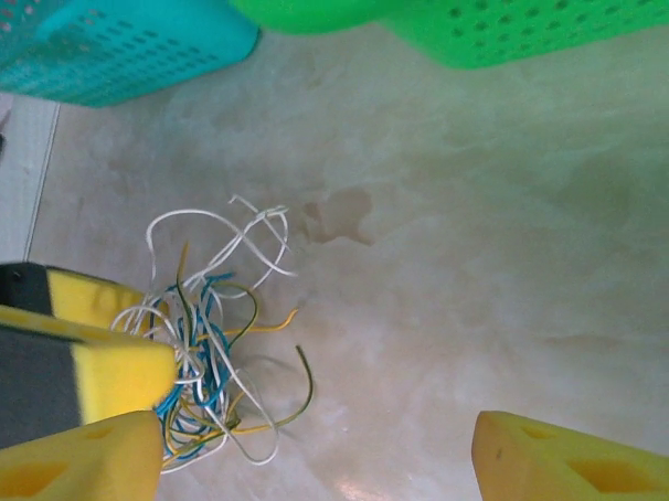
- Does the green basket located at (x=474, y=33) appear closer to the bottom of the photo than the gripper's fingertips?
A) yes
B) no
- B) no
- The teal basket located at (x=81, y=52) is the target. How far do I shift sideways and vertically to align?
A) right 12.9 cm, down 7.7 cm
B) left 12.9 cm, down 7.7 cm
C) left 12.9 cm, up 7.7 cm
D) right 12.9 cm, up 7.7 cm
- C) left 12.9 cm, up 7.7 cm
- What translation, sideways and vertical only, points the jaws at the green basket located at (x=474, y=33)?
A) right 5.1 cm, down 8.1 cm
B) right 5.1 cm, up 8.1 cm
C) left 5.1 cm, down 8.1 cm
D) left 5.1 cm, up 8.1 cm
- B) right 5.1 cm, up 8.1 cm
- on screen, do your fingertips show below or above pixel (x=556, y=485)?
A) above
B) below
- A) above
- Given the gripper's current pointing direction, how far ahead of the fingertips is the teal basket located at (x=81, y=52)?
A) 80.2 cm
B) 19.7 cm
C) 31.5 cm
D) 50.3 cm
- B) 19.7 cm
